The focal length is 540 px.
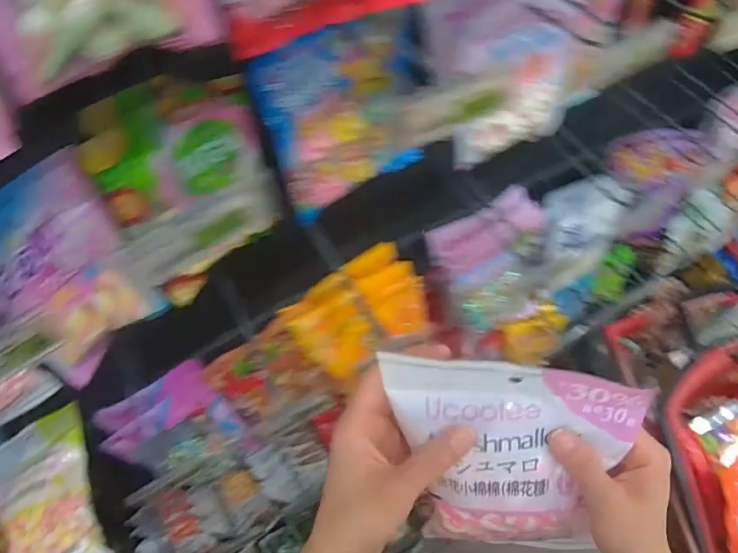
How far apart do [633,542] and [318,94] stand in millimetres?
480

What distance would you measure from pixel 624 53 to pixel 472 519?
0.41 meters

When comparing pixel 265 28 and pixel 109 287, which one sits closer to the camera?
pixel 265 28

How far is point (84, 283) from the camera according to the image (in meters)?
0.46

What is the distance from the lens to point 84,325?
0.48m

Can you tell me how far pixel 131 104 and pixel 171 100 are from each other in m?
0.04

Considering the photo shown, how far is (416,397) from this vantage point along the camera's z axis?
30.7 centimetres

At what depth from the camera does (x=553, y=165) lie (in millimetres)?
986

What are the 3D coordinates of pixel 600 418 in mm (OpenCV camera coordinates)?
(133, 82, 281)

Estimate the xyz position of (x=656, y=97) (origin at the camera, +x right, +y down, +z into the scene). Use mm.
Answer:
(492, -336, 817)

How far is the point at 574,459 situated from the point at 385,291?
0.38 meters

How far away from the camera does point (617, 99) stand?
32.20 inches

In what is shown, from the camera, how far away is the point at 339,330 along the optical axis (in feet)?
2.04

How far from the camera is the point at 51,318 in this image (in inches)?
17.64

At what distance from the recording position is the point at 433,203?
111.4 cm

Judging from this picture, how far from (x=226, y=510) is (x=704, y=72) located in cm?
115.9

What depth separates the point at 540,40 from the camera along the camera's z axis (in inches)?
19.74

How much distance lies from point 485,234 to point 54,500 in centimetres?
60.3

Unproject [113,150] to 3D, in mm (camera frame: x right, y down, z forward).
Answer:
(-226, -111, 419)
